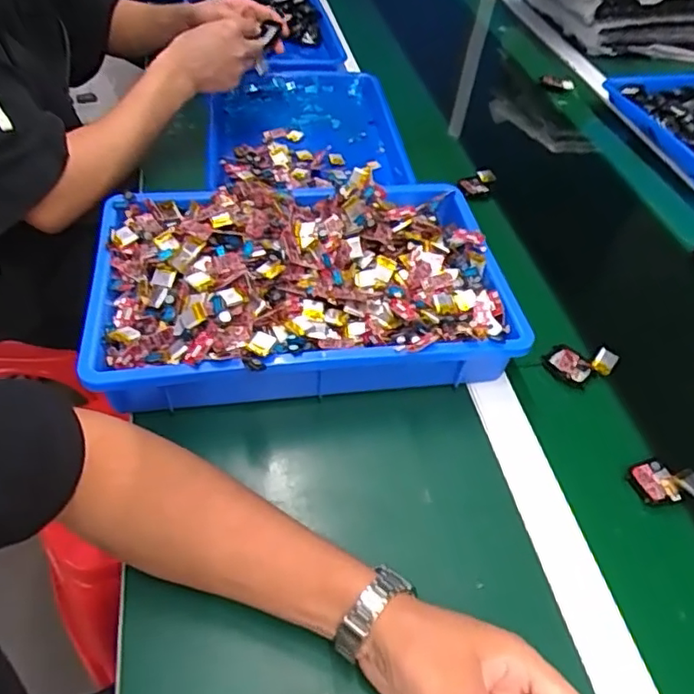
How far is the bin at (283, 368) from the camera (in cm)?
56.8
